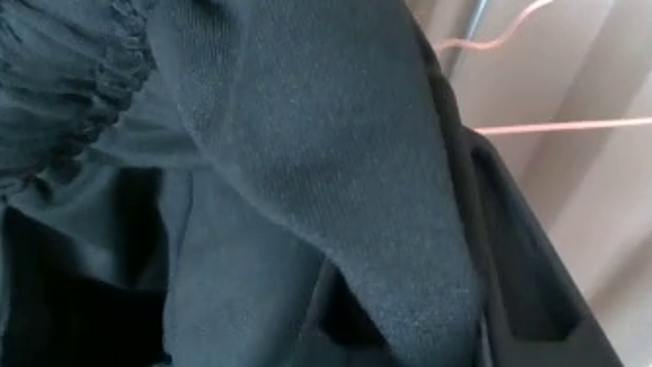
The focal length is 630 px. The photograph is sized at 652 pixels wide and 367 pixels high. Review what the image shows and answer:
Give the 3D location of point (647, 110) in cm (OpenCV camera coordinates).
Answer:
(33.9, -7.7, 64.3)

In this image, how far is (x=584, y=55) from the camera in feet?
2.156

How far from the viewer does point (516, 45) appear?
70.8cm

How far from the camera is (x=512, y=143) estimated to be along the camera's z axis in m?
0.803

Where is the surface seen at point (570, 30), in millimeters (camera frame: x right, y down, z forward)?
(259, -162, 650)

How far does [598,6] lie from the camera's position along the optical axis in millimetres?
615

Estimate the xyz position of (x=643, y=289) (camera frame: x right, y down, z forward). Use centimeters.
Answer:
(39.6, 13.3, 76.4)

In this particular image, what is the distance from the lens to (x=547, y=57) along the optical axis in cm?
69.0

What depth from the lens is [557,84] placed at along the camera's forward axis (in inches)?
27.57

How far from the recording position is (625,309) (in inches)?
31.62

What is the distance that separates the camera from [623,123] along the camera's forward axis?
64.3cm

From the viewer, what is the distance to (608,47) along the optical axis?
0.634m
